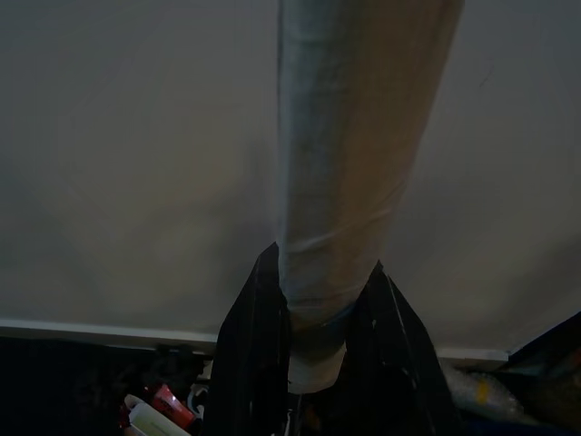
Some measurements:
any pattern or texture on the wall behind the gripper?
No pattern, it's a plain grey surface with some soft shadows.
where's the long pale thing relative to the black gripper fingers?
between the two fingers
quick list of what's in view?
Two black gripper fingers, a long pale object, a plain wall with a light strip along its base, and some clutter at the bottom including something red and white.
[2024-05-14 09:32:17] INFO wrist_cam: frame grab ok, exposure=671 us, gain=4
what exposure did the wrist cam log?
671 us
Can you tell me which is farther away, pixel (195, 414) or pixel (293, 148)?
pixel (195, 414)
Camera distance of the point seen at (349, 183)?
5.8 centimetres
